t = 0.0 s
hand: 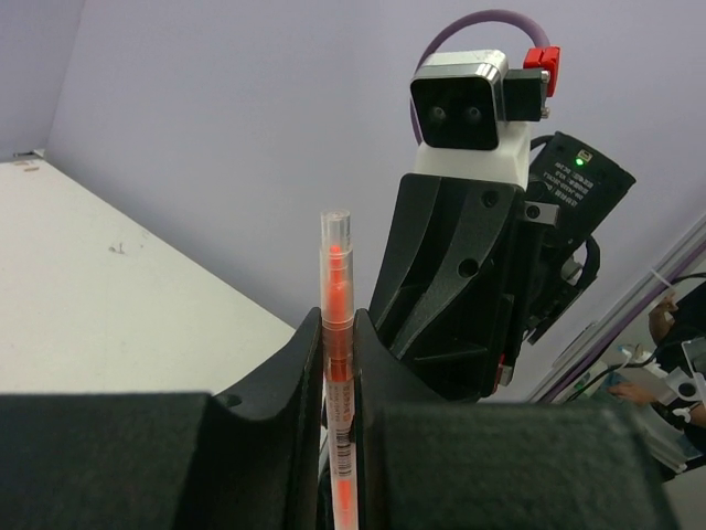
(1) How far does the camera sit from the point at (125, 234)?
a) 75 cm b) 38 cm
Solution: a
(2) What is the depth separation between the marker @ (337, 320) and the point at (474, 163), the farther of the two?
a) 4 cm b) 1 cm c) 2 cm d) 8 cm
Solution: d
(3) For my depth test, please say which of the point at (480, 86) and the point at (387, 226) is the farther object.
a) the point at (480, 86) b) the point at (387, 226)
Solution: b
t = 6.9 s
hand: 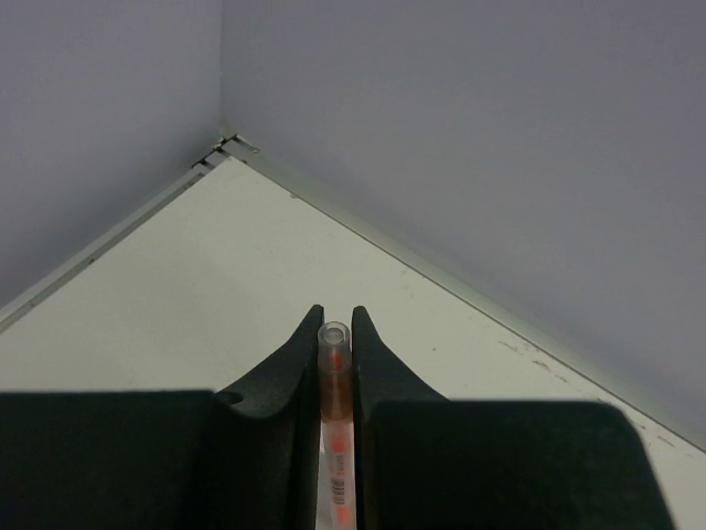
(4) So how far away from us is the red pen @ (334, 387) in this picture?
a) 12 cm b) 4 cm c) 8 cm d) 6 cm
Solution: a
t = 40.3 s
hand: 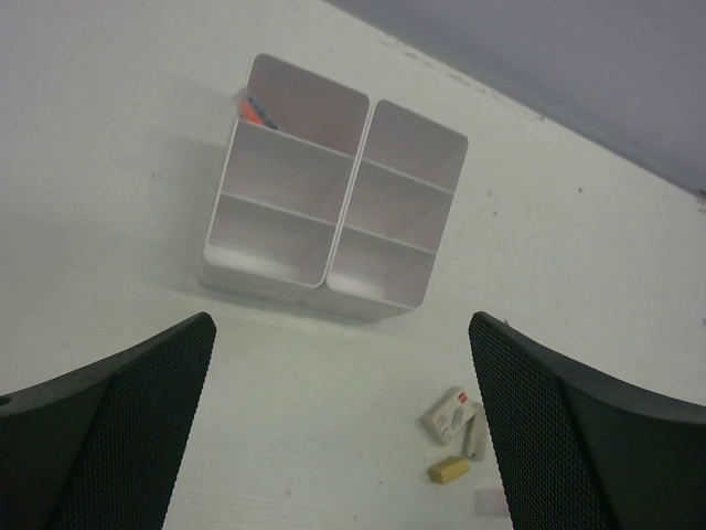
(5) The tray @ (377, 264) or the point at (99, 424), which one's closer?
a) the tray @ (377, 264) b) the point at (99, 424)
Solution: b
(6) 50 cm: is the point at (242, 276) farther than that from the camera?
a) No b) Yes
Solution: a
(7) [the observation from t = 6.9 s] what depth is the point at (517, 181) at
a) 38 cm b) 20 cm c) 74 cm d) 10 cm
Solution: a
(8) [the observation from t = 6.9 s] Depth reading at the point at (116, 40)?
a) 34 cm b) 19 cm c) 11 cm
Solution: a
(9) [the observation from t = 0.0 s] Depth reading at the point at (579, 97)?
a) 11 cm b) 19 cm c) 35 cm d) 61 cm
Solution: d
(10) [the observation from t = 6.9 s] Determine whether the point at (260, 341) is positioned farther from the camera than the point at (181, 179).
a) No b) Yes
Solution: a
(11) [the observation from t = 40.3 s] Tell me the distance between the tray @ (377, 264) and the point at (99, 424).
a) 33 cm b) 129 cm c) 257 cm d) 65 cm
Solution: a
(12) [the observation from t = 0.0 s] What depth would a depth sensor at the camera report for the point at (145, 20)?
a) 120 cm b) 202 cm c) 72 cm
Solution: c
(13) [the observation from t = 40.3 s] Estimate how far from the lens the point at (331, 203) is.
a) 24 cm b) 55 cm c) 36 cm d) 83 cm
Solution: c
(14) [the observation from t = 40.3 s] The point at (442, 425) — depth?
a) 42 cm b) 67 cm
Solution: a
